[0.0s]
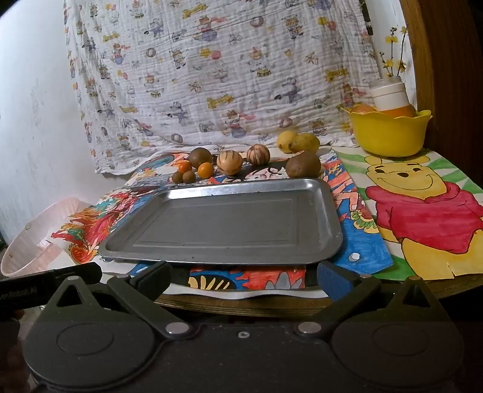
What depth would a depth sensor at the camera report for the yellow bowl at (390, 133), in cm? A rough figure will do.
36 cm
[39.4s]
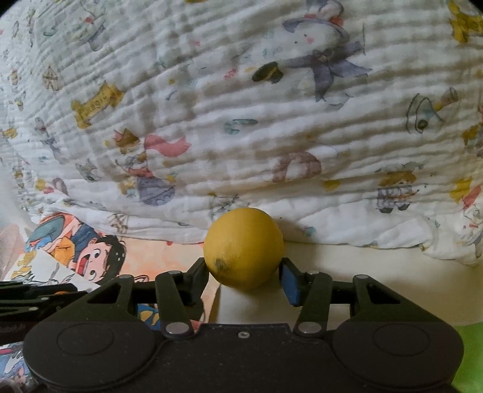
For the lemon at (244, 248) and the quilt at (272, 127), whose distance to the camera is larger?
The quilt
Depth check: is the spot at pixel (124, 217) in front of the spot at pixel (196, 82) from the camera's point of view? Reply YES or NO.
NO
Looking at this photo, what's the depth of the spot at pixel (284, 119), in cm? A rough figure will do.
14 cm
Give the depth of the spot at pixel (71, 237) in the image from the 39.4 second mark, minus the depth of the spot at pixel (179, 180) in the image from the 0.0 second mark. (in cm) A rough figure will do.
-24 cm
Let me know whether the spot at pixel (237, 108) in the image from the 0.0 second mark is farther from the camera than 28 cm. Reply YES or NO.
YES
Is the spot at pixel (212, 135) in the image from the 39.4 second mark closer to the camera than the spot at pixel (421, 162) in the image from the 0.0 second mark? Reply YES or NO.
YES
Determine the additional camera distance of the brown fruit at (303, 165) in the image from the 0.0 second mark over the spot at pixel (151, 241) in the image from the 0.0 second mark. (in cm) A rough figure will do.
7 cm
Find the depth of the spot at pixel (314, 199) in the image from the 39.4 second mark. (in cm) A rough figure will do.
18 cm
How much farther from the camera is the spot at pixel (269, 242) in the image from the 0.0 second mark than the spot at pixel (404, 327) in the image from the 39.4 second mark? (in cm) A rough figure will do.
20 cm
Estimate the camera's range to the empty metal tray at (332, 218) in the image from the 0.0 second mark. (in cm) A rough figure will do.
23 cm
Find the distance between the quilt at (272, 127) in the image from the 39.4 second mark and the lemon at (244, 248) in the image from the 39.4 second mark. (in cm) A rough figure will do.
8 cm
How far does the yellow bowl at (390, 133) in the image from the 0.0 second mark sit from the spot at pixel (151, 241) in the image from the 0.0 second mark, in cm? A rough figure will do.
46 cm
